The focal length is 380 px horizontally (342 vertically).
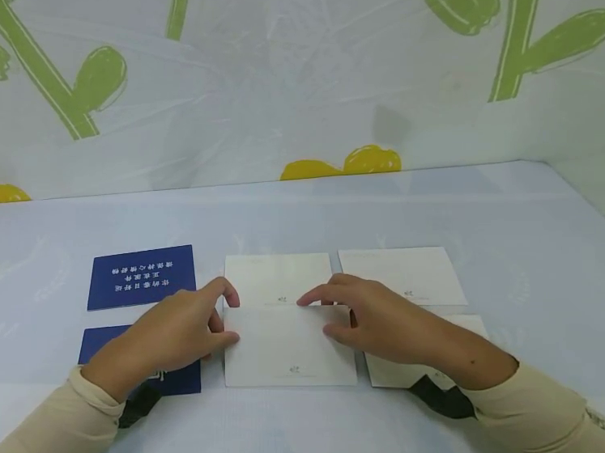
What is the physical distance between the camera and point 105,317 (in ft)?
1.462

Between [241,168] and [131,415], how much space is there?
40.5cm

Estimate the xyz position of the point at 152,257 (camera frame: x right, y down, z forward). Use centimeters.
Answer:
(-21.1, 5.0, 51.2)

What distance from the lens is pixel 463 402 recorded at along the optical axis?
1.342 feet

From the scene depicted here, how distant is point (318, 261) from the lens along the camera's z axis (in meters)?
0.539

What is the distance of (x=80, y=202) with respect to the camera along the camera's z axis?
571 millimetres

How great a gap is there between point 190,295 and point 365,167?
1.334 feet

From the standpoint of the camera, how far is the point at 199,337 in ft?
1.197

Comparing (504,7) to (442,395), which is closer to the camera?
(442,395)

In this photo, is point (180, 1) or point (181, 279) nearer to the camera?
point (180, 1)

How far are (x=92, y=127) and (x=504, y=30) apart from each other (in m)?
0.568

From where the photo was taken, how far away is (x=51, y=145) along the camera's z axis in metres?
0.496

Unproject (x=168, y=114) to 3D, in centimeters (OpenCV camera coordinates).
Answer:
(-18.8, -17.8, 50.9)

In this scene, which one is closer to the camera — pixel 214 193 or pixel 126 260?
pixel 126 260

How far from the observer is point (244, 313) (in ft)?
1.436

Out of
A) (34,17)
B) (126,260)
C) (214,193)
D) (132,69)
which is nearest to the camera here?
(34,17)

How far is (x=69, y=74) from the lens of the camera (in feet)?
1.419

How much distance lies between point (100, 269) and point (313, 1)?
47.0 centimetres

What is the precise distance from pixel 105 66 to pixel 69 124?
11.3 cm

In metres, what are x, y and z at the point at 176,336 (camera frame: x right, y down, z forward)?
(-0.117, 0.116, 0.345)

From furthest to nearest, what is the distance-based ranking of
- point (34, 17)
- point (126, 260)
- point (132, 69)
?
point (126, 260)
point (132, 69)
point (34, 17)

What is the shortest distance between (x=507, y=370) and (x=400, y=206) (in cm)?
31.0

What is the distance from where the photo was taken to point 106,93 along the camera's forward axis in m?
0.464
